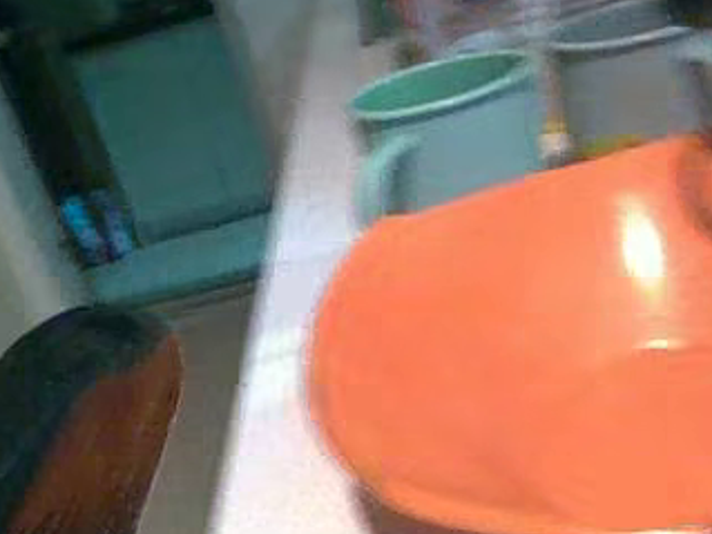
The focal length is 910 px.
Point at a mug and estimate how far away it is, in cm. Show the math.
Pixel: (449, 126)
Edge pixels: (368, 150), (541, 105)
Span in pixels = √((541 - 368)² + (150 - 105)²) = 179 px
Actual span ≈ 7.5 cm
Depth = focal length × actual span / span in pixels = 910 × 7.5 / 179 = 38.1 cm
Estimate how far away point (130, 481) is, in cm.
8.8
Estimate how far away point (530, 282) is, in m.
0.293
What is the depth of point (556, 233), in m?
0.299
